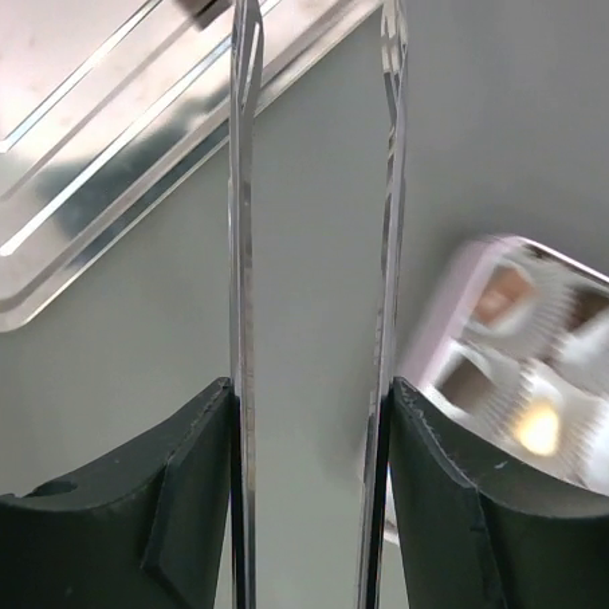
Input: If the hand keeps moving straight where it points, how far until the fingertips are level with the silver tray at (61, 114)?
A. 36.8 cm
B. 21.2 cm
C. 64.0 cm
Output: B. 21.2 cm
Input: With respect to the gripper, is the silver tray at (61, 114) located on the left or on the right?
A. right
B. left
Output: B. left
